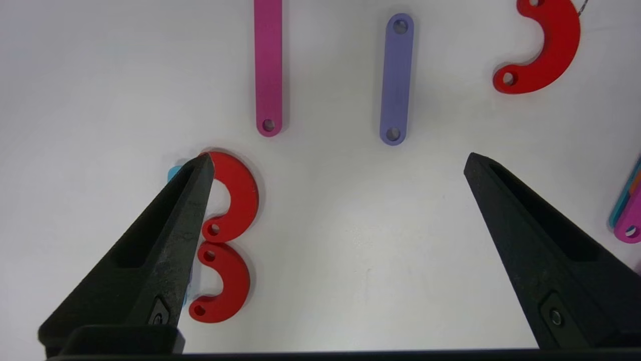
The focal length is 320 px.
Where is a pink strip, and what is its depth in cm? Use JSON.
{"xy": [266, 116], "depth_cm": 23.2}
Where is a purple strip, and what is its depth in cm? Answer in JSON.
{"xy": [399, 33], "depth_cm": 22.1}
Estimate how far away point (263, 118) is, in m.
0.232
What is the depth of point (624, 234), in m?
0.227
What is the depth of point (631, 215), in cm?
22.4
